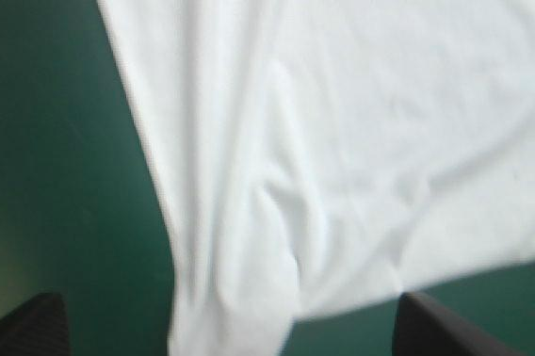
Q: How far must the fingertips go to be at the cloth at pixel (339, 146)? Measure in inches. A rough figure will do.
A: 7 inches.
